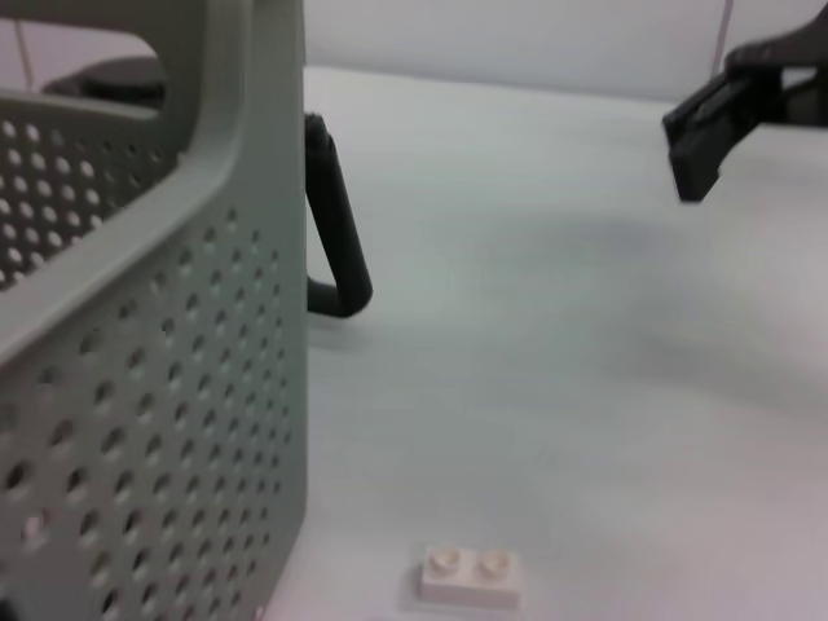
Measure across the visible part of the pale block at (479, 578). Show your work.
Real size ≈ 3.2 cm
Edges: (419, 573), (521, 582)
Size in pixels = √((521 - 419)² + (582 - 573)²) = 102 px
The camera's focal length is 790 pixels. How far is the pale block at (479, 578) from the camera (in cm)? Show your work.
Depth = focal length × real size / size in pixels = 790 × 3.2 / 102 = 24.8 cm
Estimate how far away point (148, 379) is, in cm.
14.7
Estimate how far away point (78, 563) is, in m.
0.134
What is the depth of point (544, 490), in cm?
29.5
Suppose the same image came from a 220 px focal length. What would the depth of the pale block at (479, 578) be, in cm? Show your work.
Depth = focal length × real size / size in pixels = 220 × 3.2 / 102 = 6.9 cm
